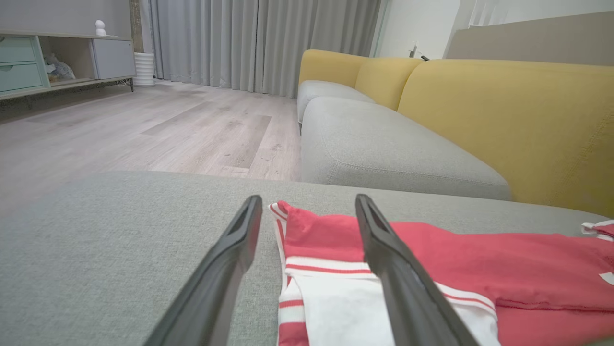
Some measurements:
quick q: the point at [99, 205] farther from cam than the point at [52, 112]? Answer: No
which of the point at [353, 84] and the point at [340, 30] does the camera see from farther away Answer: The point at [340, 30]
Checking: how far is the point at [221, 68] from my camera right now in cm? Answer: 328 centimeters
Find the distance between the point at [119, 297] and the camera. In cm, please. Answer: 17 centimeters
